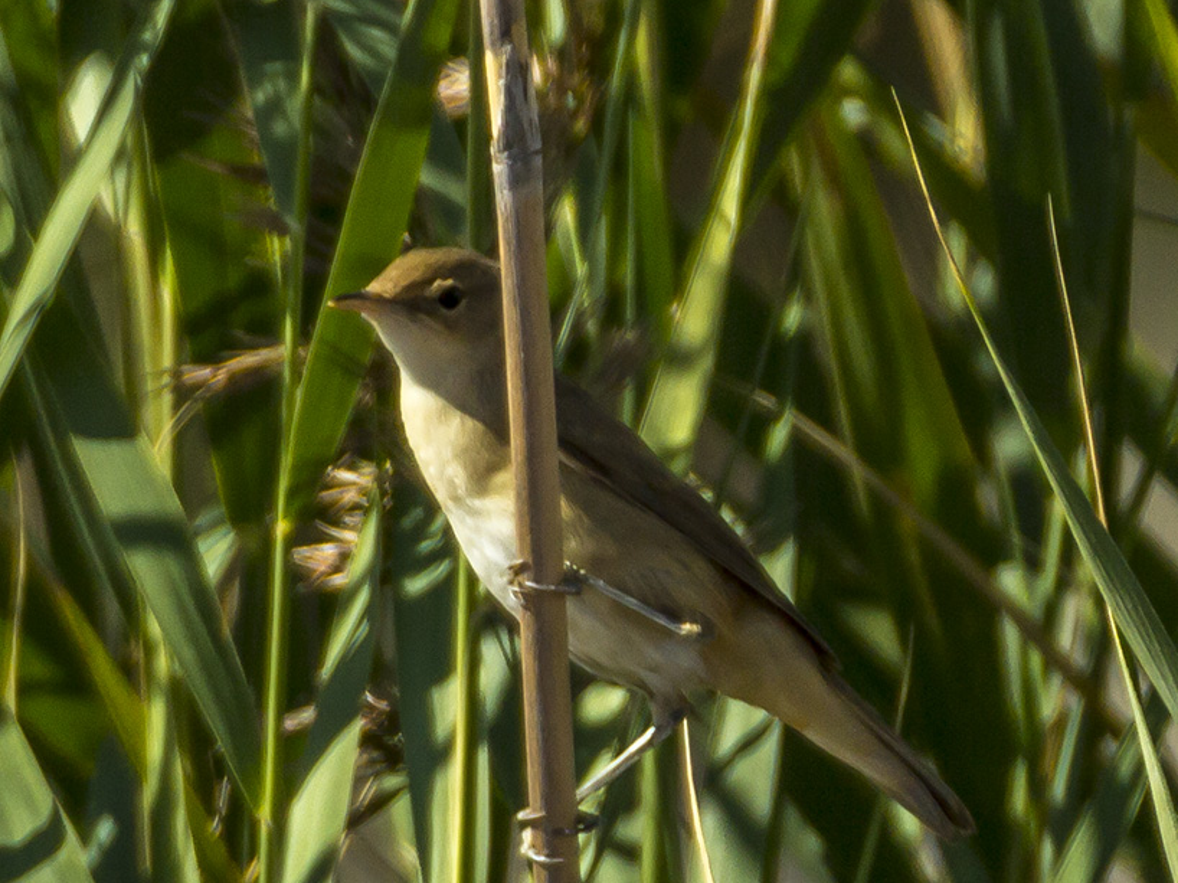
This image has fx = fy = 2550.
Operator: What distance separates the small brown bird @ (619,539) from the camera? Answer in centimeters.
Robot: 39.3
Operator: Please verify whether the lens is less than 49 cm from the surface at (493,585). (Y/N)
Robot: Y
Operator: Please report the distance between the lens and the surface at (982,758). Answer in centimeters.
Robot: 38.9
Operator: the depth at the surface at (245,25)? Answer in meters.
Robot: 0.365
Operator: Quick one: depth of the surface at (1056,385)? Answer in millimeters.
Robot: 369
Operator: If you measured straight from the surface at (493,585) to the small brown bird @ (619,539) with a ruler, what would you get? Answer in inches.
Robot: 2.0
